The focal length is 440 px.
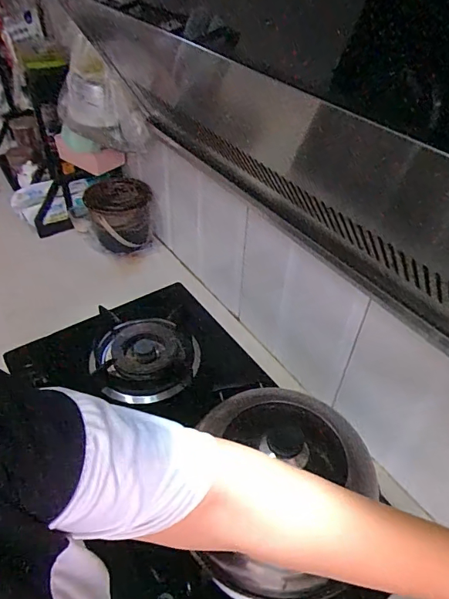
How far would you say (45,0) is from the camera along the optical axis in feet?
3.424

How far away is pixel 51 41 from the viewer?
1.103 m

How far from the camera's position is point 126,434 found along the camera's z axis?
0.294 m

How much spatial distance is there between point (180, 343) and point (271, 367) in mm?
194

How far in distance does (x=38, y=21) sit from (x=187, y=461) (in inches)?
48.88

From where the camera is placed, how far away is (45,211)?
1.180 metres

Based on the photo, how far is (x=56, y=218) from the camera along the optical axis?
118.2 centimetres

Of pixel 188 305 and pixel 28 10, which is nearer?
pixel 188 305

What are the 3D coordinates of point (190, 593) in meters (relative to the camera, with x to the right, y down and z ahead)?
(-0.047, 0.402, 0.603)

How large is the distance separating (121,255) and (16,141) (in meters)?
0.625

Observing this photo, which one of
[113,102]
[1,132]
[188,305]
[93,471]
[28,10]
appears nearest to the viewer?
[93,471]

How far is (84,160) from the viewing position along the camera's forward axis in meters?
1.159

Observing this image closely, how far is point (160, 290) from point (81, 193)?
0.364m

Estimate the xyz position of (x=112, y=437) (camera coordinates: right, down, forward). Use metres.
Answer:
(-0.073, 0.089, 0.285)

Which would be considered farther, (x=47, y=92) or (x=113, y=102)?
(x=47, y=92)

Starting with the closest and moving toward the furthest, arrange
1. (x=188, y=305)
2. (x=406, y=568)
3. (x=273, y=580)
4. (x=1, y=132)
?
(x=406, y=568) → (x=273, y=580) → (x=188, y=305) → (x=1, y=132)

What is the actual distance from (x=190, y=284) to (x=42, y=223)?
0.468 m

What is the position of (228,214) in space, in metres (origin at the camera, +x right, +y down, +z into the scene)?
(0.010, -0.204, 1.051)

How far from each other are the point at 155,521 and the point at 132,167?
92.9cm

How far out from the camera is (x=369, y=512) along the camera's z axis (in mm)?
325

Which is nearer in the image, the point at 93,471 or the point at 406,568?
the point at 93,471

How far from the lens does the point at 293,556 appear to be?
0.330 metres

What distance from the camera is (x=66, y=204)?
1.171 metres
